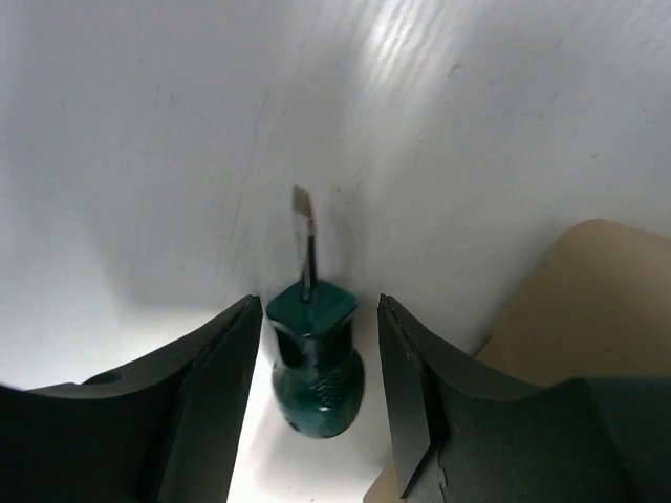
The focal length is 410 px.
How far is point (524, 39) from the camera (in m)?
0.101
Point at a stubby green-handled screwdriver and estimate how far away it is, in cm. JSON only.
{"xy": [315, 362], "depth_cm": 13.0}
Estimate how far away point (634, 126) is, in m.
0.117
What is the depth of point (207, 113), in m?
0.106
